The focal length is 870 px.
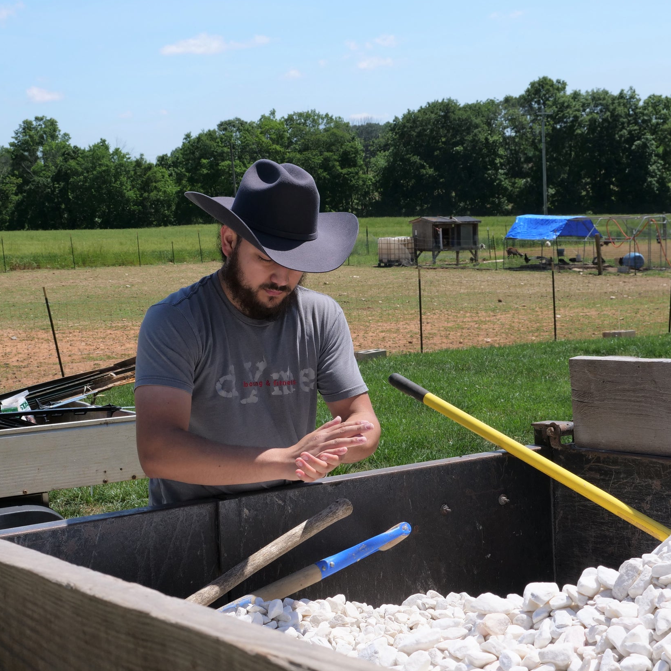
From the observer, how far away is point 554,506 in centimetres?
304

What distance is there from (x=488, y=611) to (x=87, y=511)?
11.7ft

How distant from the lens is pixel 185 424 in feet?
7.94

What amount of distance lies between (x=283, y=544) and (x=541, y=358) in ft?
29.9

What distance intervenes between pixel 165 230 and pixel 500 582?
6554cm

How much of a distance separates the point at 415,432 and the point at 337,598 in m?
4.43

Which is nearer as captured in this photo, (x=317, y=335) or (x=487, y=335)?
(x=317, y=335)

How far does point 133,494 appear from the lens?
5640 mm

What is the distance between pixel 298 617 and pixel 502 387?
272 inches

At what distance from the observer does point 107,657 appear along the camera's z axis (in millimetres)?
1110

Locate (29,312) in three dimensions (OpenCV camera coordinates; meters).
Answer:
(-7.97, -0.61, 22.35)

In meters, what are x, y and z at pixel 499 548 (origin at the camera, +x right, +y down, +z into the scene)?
(0.55, 0.71, 2.91)

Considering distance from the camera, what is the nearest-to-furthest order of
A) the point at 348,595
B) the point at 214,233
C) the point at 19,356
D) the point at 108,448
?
the point at 348,595 < the point at 108,448 < the point at 19,356 < the point at 214,233

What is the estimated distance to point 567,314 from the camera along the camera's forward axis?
19.0 meters

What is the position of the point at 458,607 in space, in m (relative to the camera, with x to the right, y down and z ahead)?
(0.35, 0.77, 2.45)

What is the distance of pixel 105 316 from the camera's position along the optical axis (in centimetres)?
2058

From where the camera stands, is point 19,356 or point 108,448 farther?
point 19,356

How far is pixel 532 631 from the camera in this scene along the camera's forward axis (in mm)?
2147

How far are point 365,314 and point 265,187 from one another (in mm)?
16983

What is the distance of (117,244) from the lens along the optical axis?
54.5 m

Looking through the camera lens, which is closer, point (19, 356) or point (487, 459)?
point (487, 459)

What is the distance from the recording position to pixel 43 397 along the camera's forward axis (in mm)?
5080

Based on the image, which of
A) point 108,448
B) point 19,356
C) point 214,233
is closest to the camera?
point 108,448
